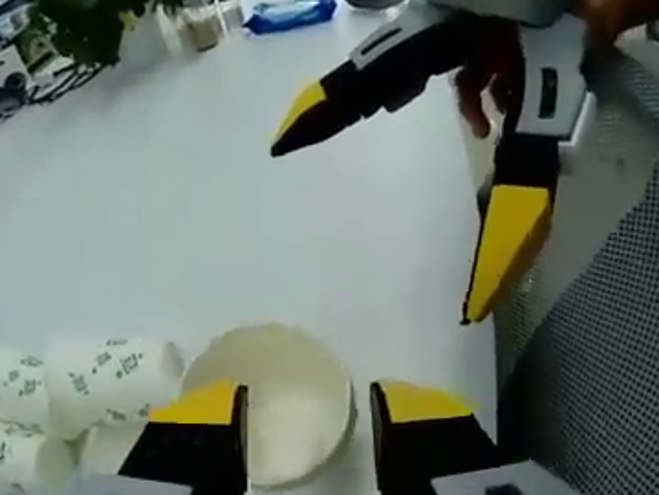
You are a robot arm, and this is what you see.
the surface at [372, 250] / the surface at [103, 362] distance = 21.2 centimetres.
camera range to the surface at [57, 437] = 20.1 centimetres.
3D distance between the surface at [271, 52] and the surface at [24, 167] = 48.2 centimetres.
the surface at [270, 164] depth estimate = 39.1 centimetres.
